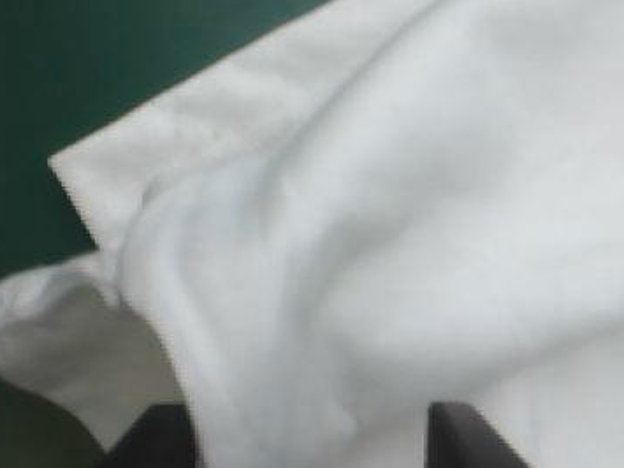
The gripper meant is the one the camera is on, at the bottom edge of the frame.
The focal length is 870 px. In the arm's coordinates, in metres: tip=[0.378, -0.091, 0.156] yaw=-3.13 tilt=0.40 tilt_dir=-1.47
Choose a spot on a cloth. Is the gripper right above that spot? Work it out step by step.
Cloth: pixel (547, 182)
Spot straight below the gripper: (328, 393)
Error right in the picture ≈ 0.050 m
Error up in the picture ≈ 0.044 m
Picture right, in the arm's axes = (cos(yaw), sin(yaw)) = (cos(-3.13), sin(-3.13)) = (-1.000, -0.012)
Picture up, in the arm's axes = (-sin(yaw), cos(yaw)) = (0.012, -1.000)
Move = error right × picture right + error up × picture up = 0.050 × (-1.000, -0.012) + 0.044 × (0.012, -1.000) = (-0.049, -0.045) m
New position = tip + move = (0.378, -0.091) + (-0.049, -0.045) = (0.329, -0.136) m
Distance to move = √((-0.049)² + (-0.045)²) = 0.067 m
Lined up (within 0.02 m)? 0.067 ≥ 0.02, so no
